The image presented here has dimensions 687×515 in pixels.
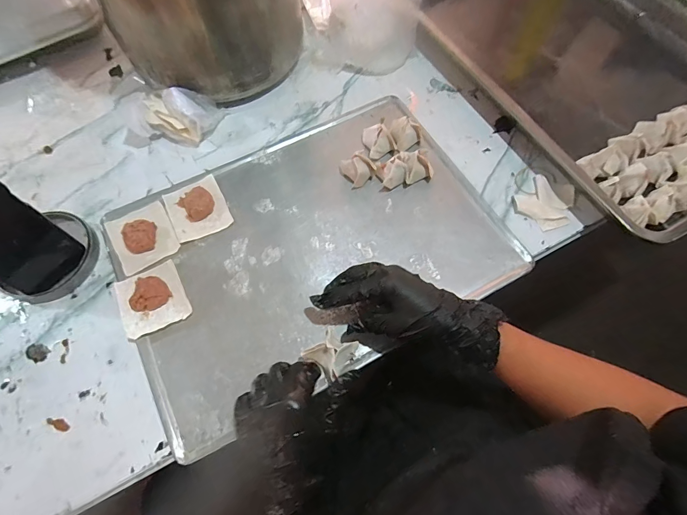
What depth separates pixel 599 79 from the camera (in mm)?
603

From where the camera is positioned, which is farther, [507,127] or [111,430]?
[507,127]

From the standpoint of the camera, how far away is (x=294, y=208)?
484mm

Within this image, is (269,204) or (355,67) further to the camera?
(355,67)

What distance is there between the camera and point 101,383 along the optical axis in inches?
15.62

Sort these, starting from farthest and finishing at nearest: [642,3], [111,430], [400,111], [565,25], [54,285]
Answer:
[565,25]
[642,3]
[400,111]
[54,285]
[111,430]

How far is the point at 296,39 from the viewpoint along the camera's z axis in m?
0.575

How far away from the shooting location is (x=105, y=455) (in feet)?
1.220

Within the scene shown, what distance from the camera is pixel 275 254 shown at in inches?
18.04

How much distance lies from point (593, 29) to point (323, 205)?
0.585 metres

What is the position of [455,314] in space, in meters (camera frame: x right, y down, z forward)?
(0.106, 0.053, 0.345)

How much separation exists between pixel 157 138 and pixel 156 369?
334 millimetres

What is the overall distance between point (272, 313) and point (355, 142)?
27.1 centimetres

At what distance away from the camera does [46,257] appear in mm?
418

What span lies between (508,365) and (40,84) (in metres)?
0.777

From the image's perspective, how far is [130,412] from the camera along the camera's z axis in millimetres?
386

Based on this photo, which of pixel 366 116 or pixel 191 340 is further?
pixel 366 116

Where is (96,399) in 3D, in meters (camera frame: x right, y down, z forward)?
(-0.264, 0.152, 0.390)

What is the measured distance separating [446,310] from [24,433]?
1.482 ft

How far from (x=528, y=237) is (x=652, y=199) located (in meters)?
0.161

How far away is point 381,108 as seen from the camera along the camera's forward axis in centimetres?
54.4

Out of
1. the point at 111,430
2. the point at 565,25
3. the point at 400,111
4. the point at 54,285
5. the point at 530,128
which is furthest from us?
the point at 565,25

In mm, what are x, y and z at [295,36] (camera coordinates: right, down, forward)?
(-75, -344, 567)
